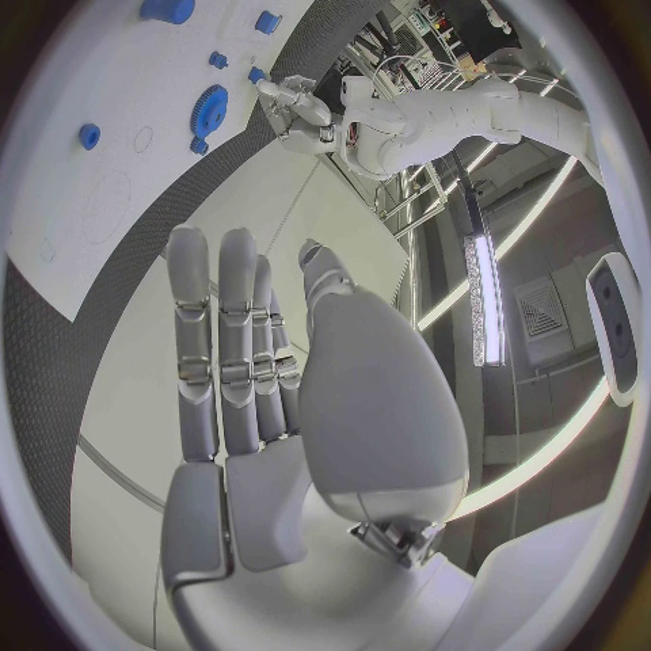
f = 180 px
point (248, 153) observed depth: 0.403 m
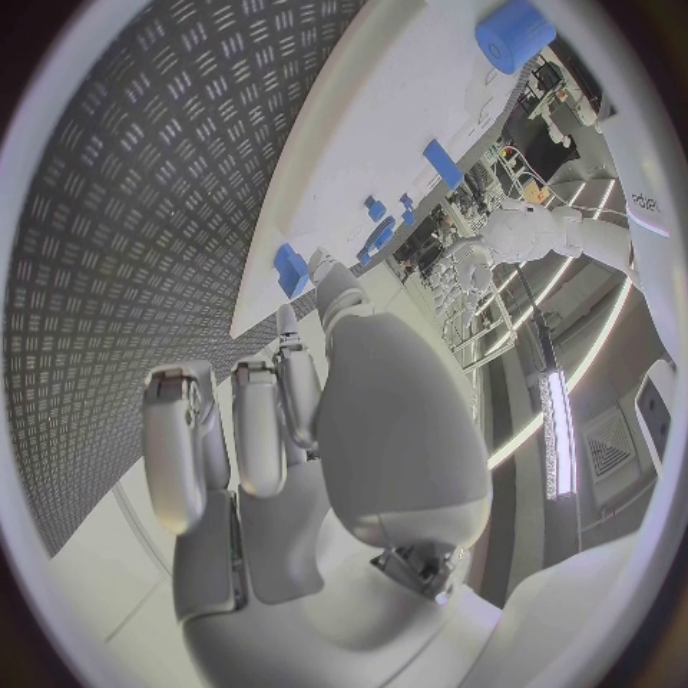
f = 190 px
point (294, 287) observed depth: 0.125 m
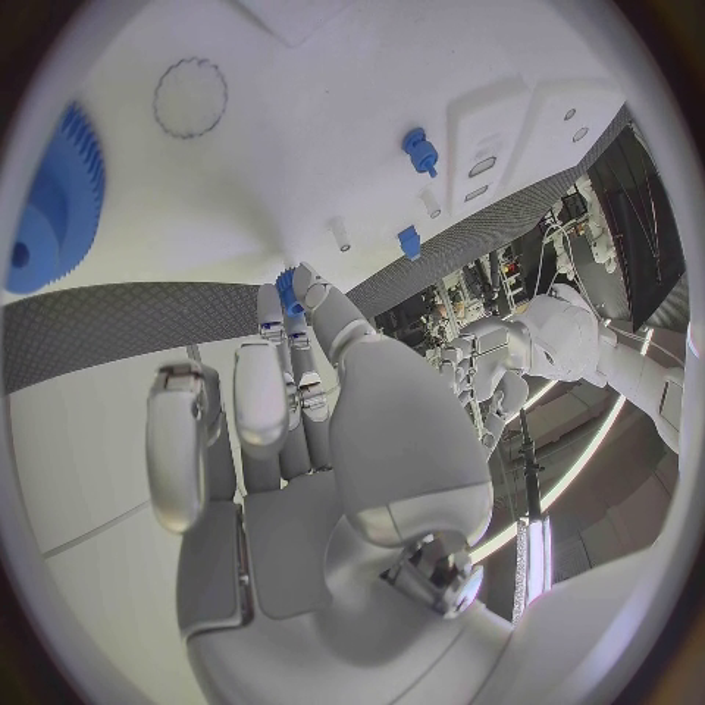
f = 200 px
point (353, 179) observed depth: 0.097 m
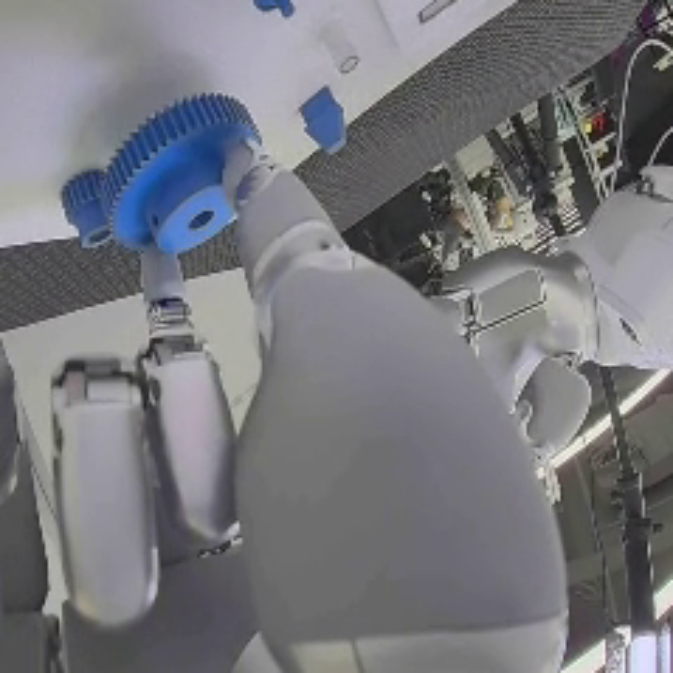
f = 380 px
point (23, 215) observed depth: 0.119 m
